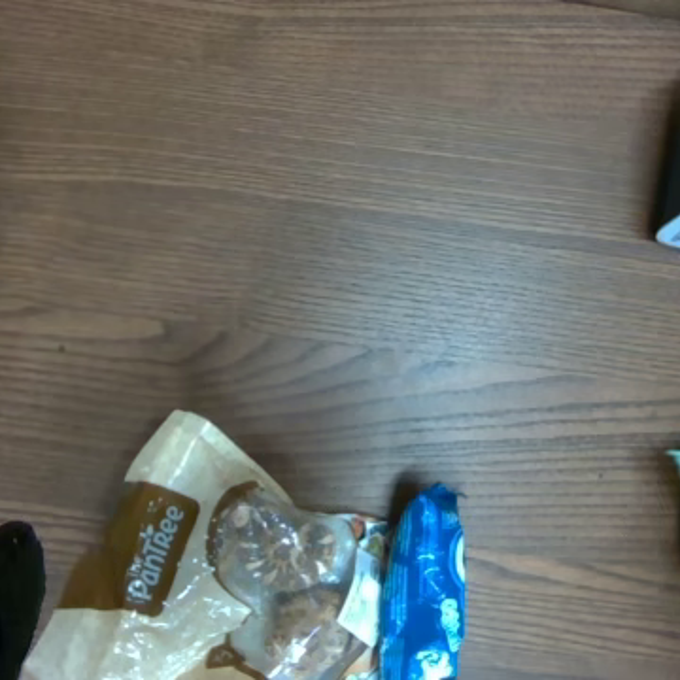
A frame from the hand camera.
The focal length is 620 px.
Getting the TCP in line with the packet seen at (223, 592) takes 7.7 centimeters to the left and 20.9 centimeters down.
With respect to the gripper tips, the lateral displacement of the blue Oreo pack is 3.7 centimeters to the right.
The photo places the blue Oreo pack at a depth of 34.9 centimeters.
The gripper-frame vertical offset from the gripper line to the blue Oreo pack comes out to 20.5 centimeters down.
